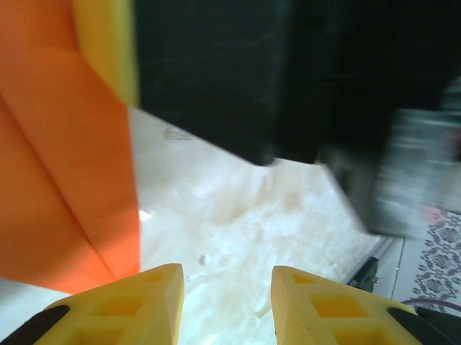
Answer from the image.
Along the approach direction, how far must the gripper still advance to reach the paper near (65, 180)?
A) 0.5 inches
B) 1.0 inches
A)
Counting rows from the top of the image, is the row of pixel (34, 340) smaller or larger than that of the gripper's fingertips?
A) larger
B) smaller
A)
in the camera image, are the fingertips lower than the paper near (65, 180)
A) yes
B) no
A)
